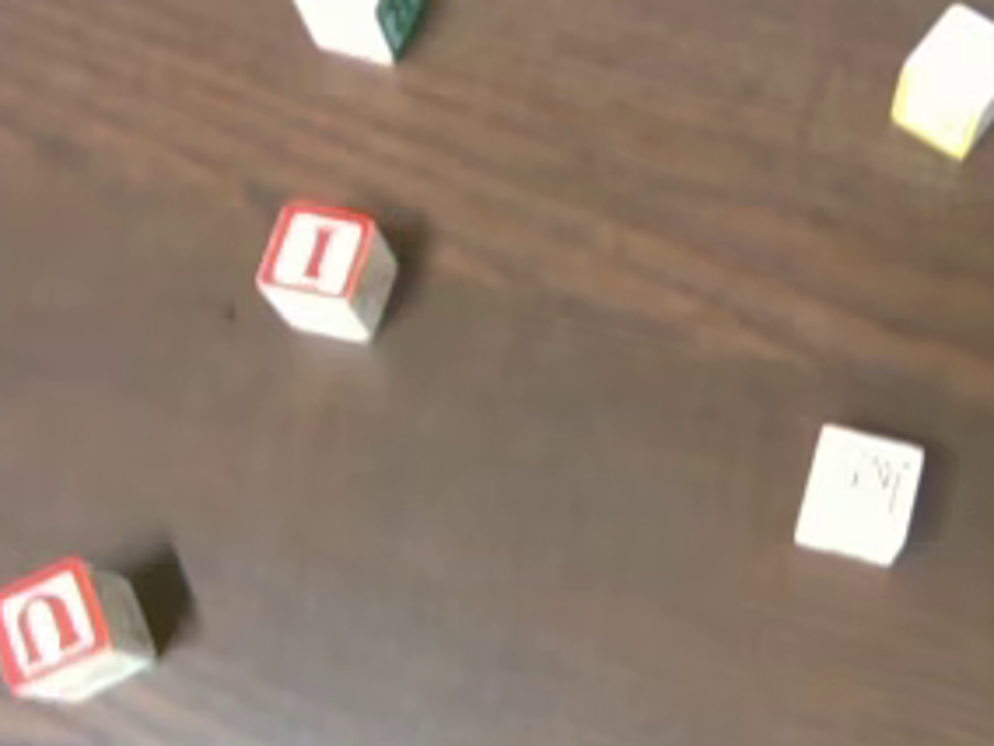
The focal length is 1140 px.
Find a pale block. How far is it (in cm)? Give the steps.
Position in the image: (866, 471)
Edges: (846, 553), (875, 434)
Apparent size = sqrt((875 - 846)^2 + (553 - 434)^2) = 122 px
Physical size: about 3.6 cm
Distance = focal length * physical size / apparent size = 1140 * 3.6 / 122 = 33.6 cm
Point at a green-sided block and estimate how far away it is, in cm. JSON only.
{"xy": [397, 5], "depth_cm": 39.5}
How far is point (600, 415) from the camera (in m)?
0.367
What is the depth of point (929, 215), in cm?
38.3
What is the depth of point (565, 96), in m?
0.401
